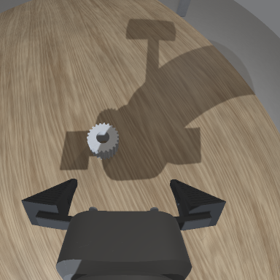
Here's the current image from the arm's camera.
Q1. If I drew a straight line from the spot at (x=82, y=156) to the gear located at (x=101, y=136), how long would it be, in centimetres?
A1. I get 2.9 centimetres.

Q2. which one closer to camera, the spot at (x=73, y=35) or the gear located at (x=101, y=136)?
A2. The gear located at (x=101, y=136), by the look of it.

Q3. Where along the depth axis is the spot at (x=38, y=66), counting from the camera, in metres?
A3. It's about 0.202 metres away.

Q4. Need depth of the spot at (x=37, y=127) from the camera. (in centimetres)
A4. Approximately 16.6 centimetres.

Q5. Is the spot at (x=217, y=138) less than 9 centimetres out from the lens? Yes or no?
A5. No.

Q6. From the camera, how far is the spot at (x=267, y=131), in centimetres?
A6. The spot at (x=267, y=131) sits about 21.7 centimetres away.

